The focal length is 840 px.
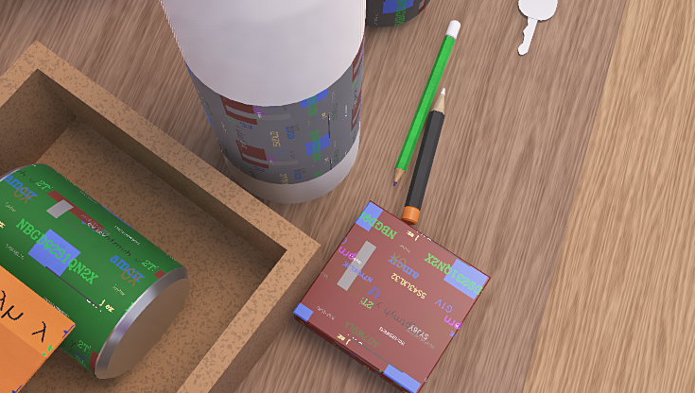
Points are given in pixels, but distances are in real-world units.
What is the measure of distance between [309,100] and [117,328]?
0.509 feet

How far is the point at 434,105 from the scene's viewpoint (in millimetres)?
536

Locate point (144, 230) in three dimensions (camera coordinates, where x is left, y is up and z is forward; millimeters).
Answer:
(124, -21, 515)

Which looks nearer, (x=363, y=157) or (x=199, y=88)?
(x=199, y=88)

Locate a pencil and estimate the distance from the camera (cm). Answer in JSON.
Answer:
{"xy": [424, 162], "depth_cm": 52.1}

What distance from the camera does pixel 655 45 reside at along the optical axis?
149.1 centimetres

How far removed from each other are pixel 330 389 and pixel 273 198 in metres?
0.120

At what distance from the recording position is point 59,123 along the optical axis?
52.2 centimetres

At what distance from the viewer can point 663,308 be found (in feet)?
4.438

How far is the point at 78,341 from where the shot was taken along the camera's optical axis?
43.2 centimetres

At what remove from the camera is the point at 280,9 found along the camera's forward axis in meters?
0.299

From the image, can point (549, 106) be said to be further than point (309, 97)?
Yes

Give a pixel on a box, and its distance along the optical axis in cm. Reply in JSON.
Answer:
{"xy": [390, 299], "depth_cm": 47.7}

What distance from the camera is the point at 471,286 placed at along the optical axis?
47.9 cm

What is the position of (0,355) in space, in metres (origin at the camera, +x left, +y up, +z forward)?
(0.160, -0.073, 0.389)

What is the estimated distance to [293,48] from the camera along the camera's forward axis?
326mm

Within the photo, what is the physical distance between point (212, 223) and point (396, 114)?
13.7cm

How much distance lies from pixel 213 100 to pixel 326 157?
90 mm

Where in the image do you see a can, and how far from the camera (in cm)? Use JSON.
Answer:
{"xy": [79, 264], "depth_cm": 43.3}

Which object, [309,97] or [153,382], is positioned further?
[153,382]
